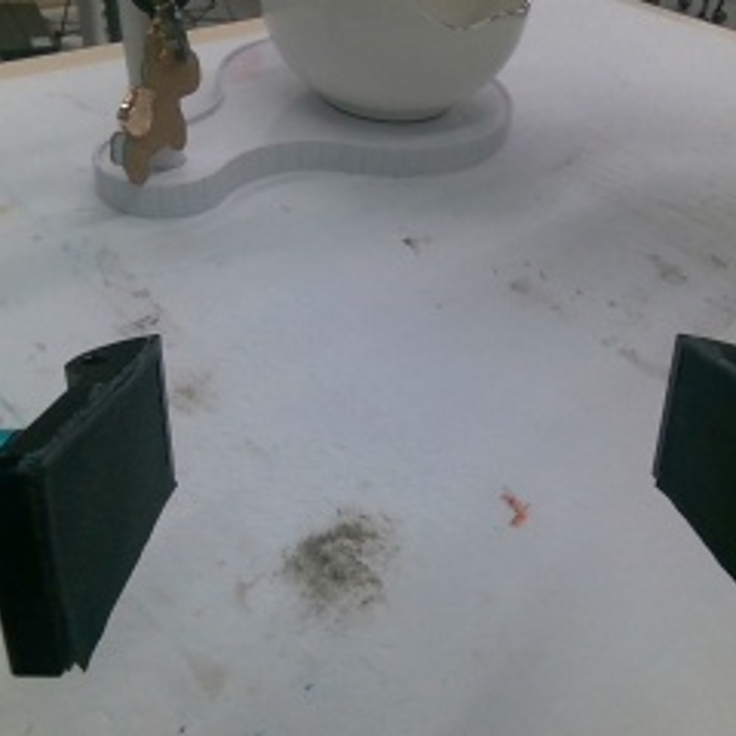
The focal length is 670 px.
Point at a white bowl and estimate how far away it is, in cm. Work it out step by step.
Pixel: (394, 56)
Edges: (283, 59), (507, 59)
Size in pixels = 507 - 283 = 224 px
True size: about 11.1 cm
Distance = focal length * true size / size in pixels = 670 * 11.1 / 224 = 33.2 cm
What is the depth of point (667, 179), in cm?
36.9
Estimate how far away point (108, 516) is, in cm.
8.3
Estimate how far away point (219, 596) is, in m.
0.166
